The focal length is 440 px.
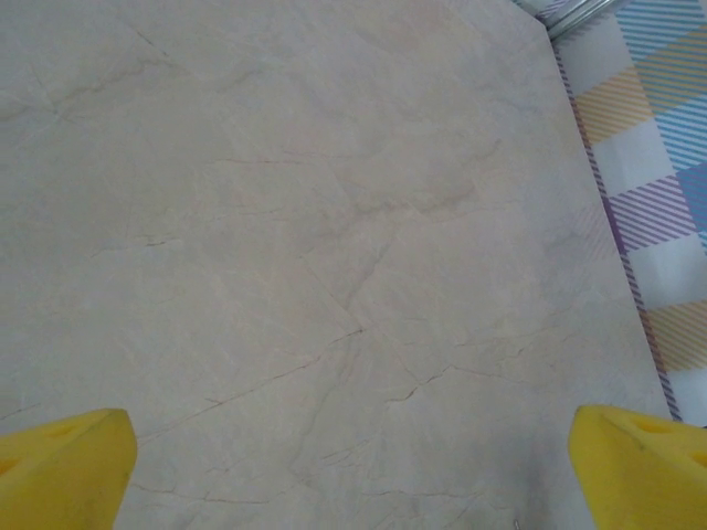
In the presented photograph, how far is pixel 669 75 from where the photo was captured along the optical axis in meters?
0.600

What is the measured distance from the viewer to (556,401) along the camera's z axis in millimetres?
380

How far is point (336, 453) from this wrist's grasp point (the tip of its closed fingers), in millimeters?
153

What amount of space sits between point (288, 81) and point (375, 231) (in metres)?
0.115

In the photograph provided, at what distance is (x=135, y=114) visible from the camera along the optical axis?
214mm

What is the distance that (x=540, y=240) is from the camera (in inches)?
17.62

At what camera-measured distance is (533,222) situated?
44.7cm

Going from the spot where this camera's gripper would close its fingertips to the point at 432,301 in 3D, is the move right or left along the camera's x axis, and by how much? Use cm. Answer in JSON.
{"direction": "right", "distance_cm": 6.1}

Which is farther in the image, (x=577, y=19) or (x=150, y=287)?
(x=577, y=19)

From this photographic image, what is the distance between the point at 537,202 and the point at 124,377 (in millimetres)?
432

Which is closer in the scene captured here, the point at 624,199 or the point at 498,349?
the point at 498,349

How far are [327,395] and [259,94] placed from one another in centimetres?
18.5

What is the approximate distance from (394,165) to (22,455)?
297mm

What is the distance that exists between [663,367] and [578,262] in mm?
262

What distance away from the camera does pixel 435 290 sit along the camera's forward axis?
320 mm

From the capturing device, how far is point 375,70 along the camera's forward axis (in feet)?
1.151

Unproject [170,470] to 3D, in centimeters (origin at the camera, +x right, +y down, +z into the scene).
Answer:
(-7.4, 8.6, 18.0)

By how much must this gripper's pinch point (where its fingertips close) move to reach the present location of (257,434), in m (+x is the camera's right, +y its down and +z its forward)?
(-0.044, 0.045, 0.114)

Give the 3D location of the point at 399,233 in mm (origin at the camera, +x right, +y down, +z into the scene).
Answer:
(38, -24, 313)

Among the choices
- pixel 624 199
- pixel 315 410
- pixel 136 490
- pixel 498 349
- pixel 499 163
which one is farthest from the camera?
pixel 624 199

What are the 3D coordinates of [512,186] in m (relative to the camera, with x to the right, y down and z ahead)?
(0.169, -0.082, 0.442)

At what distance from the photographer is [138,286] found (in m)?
0.193

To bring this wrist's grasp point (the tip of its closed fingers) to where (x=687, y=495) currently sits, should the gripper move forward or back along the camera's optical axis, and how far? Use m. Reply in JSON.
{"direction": "back", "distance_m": 0.030}

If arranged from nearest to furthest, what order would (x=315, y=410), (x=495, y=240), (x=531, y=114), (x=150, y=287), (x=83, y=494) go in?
1. (x=83, y=494)
2. (x=150, y=287)
3. (x=315, y=410)
4. (x=495, y=240)
5. (x=531, y=114)

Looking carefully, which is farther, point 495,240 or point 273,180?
point 495,240

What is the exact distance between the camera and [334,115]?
0.999 ft

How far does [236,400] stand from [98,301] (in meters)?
0.075
